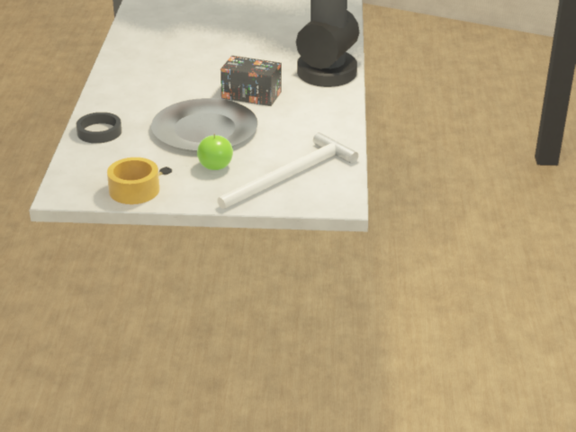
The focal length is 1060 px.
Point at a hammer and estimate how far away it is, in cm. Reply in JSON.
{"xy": [291, 169], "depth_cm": 215.0}
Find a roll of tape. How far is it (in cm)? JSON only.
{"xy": [102, 134], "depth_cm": 226.2}
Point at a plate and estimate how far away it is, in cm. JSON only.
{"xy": [203, 121], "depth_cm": 234.5}
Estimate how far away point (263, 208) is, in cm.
207.1
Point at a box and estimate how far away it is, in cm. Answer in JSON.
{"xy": [251, 80], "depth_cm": 239.1}
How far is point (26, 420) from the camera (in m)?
2.800
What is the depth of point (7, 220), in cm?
356.5
